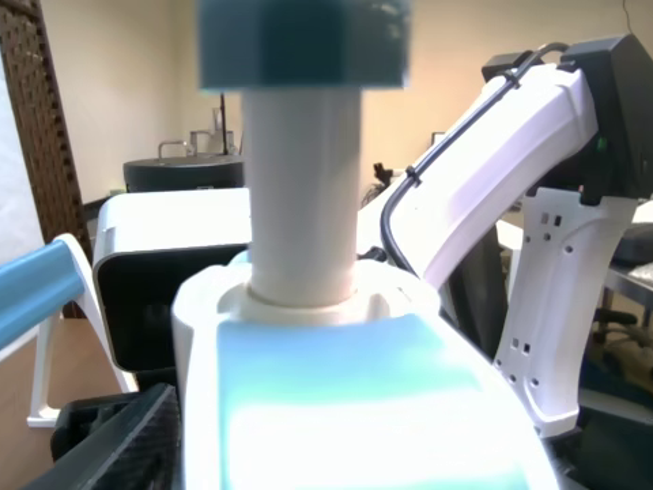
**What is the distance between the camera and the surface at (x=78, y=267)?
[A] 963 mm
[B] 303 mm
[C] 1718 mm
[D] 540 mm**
[D]

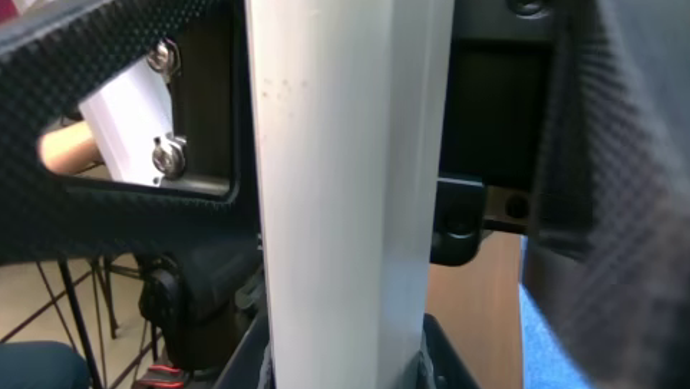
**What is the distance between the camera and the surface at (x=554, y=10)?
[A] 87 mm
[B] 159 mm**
[A]

